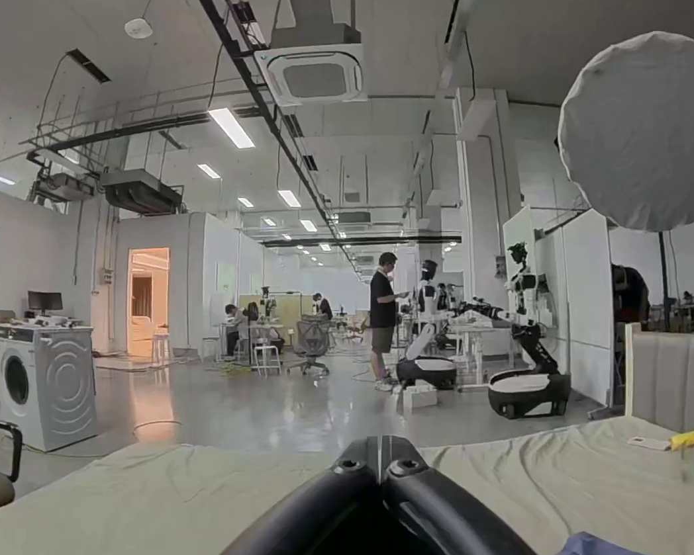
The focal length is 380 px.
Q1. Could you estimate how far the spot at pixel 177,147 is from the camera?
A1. Roughly 7698 mm from the viewpoint.

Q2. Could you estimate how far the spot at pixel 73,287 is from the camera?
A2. Roughly 6460 mm from the viewpoint.

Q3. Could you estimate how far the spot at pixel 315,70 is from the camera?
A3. Roughly 3298 mm from the viewpoint.

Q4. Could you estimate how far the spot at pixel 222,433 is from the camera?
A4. Roughly 2894 mm from the viewpoint.

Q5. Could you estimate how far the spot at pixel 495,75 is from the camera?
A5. Roughly 5790 mm from the viewpoint.

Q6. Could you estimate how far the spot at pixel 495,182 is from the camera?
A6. Roughly 6314 mm from the viewpoint.

